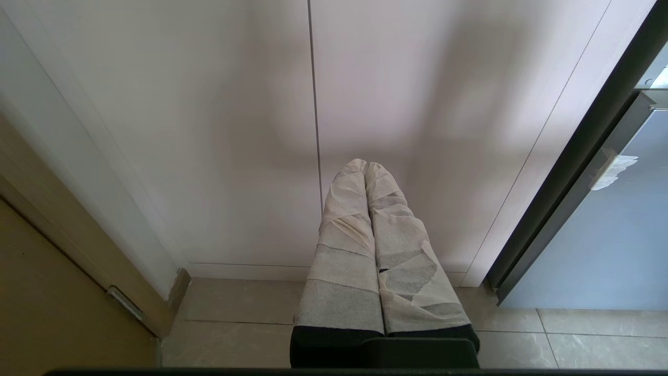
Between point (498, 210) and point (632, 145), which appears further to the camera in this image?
point (498, 210)

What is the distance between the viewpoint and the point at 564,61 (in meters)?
0.59

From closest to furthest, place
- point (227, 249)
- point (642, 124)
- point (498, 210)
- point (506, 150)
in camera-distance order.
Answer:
point (642, 124)
point (506, 150)
point (498, 210)
point (227, 249)

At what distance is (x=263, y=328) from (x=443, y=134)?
2.715 ft

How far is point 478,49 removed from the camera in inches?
23.01

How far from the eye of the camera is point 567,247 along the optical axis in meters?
0.85

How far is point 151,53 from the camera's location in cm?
60.7

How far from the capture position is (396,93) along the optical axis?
655 millimetres

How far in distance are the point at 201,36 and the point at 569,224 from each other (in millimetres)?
868

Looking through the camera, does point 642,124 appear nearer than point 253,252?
Yes

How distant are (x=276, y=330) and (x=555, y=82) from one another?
39.78 inches

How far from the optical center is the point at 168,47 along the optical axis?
599 millimetres

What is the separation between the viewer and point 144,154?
2.570ft

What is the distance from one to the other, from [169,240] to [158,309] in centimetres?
20.4

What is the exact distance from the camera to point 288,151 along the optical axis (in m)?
0.78

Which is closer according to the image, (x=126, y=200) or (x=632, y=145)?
(x=632, y=145)

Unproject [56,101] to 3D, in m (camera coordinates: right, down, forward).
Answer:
(-0.519, -0.166, 0.650)

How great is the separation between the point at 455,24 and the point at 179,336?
3.748 ft

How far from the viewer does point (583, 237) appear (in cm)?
82.0

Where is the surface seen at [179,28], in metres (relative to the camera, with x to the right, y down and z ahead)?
(-0.254, -0.268, 0.575)

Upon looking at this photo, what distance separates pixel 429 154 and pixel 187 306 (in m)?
0.94

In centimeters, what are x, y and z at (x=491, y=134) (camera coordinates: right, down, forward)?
(33.6, -11.5, 71.5)

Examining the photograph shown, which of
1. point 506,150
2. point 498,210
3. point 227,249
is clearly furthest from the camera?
point 227,249
